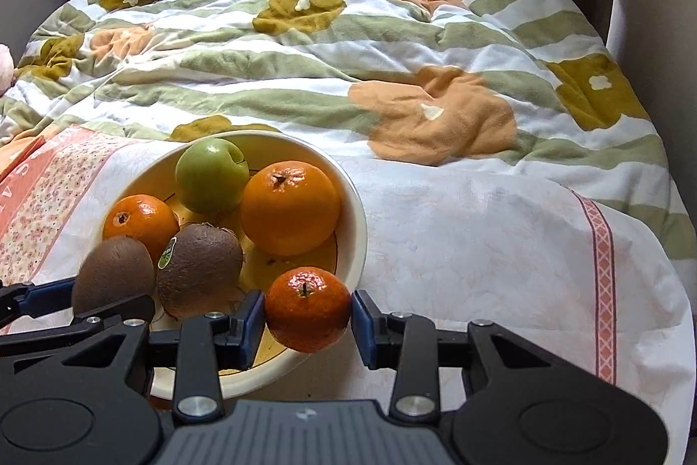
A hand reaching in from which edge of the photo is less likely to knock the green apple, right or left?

right

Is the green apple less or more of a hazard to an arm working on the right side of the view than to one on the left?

less

